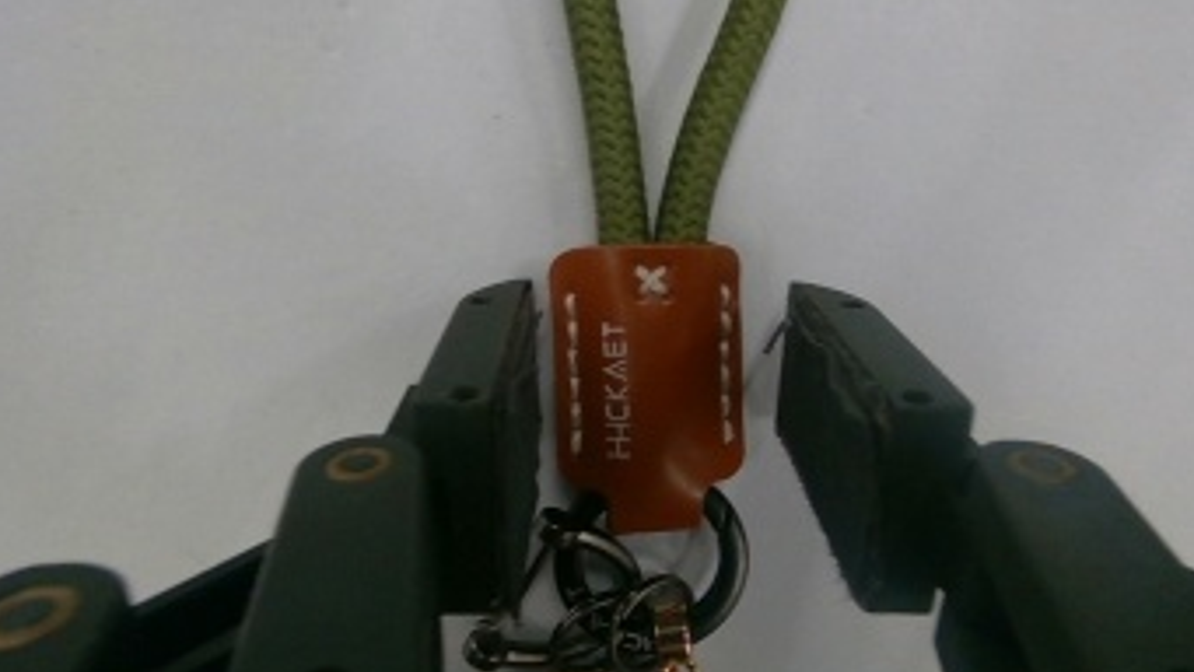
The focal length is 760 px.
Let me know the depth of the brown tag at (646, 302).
8.9cm

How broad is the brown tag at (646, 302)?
2.2cm

